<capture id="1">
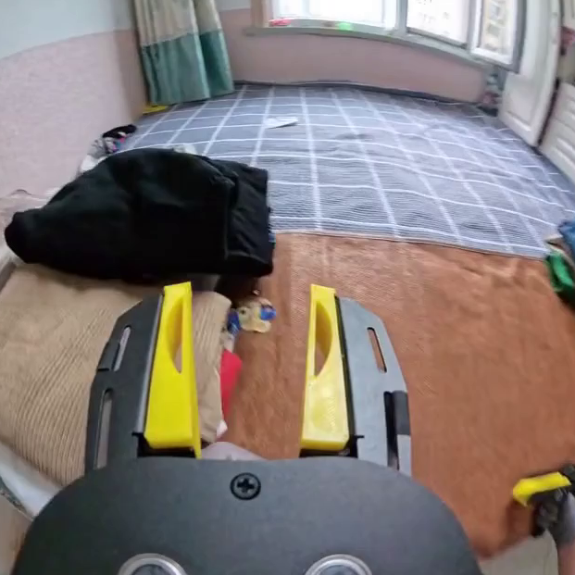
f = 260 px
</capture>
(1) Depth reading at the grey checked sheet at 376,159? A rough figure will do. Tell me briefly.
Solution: 1008 mm, roughly.
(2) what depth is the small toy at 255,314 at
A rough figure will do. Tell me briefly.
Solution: 538 mm.
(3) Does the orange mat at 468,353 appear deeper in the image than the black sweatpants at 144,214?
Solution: yes
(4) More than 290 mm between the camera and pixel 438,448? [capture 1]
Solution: yes
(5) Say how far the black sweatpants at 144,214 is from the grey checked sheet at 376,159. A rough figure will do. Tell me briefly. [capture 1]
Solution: Close to 967 mm.
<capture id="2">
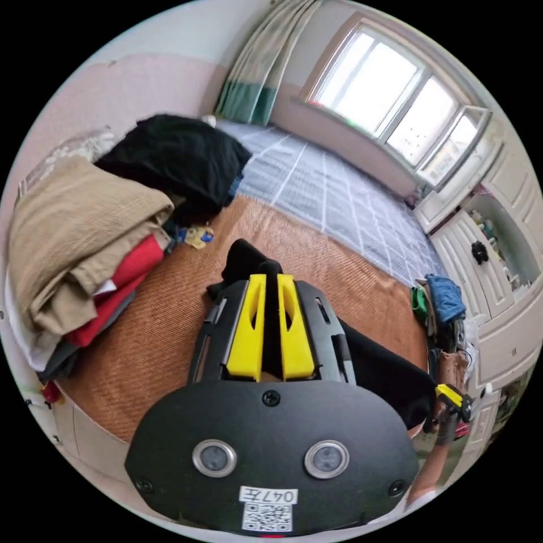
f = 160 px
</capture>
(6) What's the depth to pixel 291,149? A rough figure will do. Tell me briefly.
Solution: Looks like 1151 mm.
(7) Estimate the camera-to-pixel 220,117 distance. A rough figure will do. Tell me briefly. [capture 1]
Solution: Depth: 1322 mm.
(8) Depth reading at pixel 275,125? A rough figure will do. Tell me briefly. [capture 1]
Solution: The depth is 1208 mm.
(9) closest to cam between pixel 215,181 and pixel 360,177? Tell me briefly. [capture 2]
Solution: Pixel 215,181 is in front.
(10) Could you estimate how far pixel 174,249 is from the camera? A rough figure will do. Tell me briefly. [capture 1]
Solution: It's about 398 mm away.
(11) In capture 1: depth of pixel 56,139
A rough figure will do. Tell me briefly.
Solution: I'd say 779 mm.
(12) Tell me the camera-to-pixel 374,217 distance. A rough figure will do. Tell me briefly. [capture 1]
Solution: 764 mm from the camera.
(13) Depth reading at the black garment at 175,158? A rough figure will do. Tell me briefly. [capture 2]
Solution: Around 259 mm.
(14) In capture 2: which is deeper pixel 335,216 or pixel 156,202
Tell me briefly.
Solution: Pixel 335,216 is further away.
